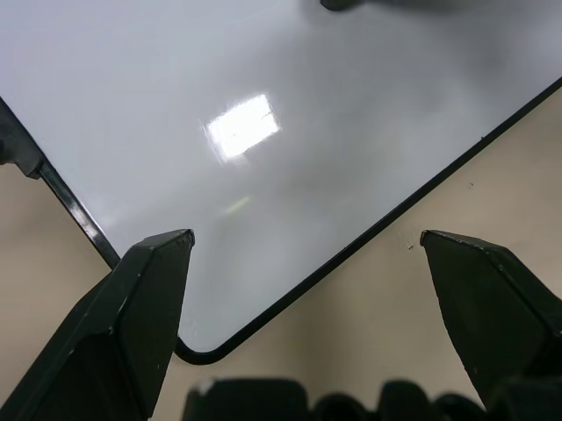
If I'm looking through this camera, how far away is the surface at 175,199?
12.3 cm

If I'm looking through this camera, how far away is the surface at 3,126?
11.6 cm

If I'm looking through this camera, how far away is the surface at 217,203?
12.7 cm

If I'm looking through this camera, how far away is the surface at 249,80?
13.5 cm

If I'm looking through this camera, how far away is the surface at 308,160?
13.6 cm

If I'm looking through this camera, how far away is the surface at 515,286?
6.7 cm

